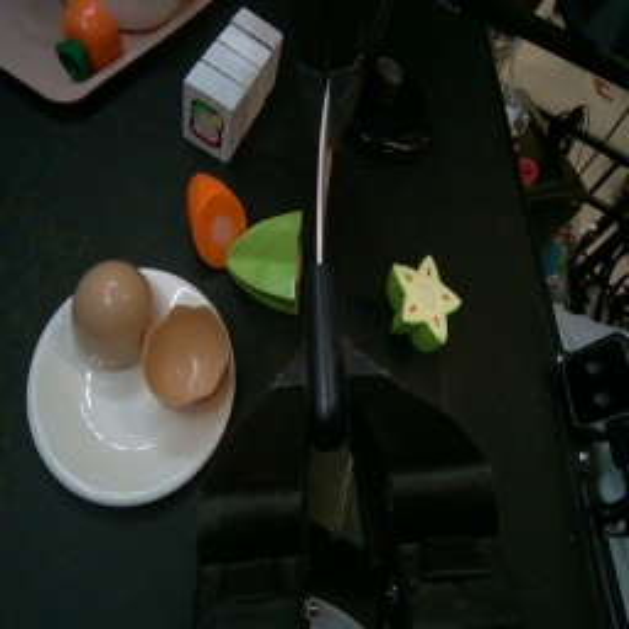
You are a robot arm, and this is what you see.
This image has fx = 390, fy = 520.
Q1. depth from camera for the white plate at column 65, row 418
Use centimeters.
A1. 18.6cm

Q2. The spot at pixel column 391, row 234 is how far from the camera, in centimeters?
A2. 29.5cm

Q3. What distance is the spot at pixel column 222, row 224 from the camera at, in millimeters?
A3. 238mm

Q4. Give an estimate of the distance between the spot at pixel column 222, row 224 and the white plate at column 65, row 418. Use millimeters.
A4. 115mm

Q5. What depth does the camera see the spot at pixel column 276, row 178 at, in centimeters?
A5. 28.3cm

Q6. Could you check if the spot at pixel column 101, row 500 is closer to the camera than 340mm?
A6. yes

